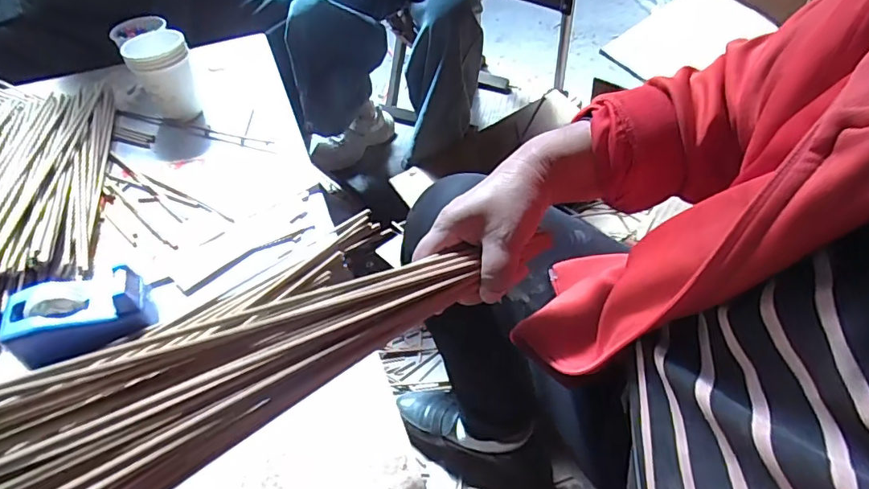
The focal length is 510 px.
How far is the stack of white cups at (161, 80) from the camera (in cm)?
67.0
